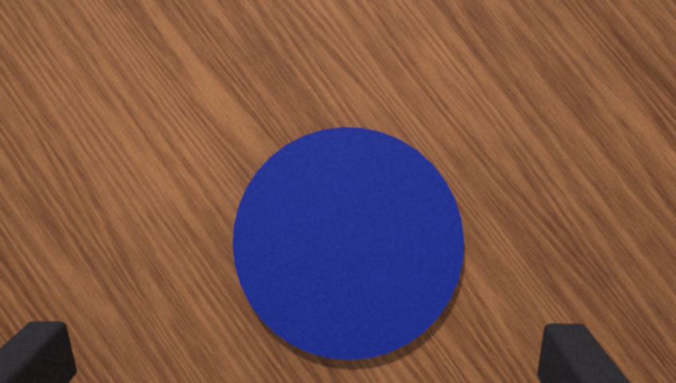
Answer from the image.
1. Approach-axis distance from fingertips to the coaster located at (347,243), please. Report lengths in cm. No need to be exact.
About 8 centimetres along the axis.
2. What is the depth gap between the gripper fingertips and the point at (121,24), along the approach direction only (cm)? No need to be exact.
Looks like 12 centimetres.
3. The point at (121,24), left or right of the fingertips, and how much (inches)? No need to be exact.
Best guess: 3 inches to the left.
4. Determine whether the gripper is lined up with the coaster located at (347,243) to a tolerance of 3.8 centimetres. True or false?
True
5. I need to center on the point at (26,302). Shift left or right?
It's left for the point at (26,302).
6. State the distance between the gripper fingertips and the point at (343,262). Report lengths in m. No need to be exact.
About 0.08 metres straight-line.
